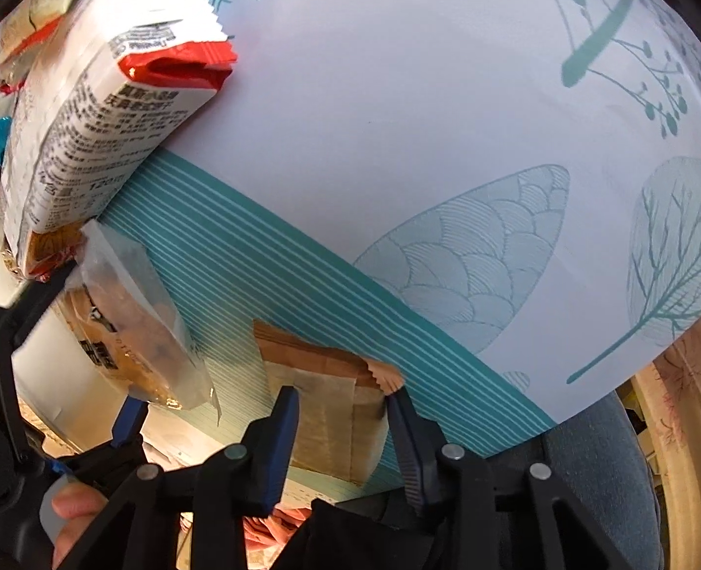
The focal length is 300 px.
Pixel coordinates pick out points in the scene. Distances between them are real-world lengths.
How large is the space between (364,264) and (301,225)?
0.077 ft

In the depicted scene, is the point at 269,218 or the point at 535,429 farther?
the point at 535,429

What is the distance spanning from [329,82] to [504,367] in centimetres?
11.6

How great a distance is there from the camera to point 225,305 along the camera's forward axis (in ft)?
0.40

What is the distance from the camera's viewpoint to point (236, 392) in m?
0.16

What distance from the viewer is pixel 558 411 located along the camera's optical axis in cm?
11.4

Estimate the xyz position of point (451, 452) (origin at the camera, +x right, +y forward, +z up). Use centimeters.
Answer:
(2.7, 6.7, -4.3)

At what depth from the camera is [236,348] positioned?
0.443 ft

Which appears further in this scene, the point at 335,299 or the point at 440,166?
the point at 335,299

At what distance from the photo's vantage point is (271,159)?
0.271 ft

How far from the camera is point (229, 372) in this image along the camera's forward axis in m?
0.15

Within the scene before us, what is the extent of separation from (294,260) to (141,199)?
0.07m

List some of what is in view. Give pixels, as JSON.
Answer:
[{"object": "clear packet", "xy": [145, 331]}, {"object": "brown paper packet", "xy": [322, 385]}]

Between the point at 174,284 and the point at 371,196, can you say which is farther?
the point at 174,284

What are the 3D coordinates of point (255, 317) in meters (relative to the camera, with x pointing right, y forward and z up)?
(-0.040, 0.120, -0.013)

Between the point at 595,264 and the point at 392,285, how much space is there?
0.235 ft

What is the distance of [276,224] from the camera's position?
0.310 ft

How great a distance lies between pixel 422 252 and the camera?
9.0 centimetres
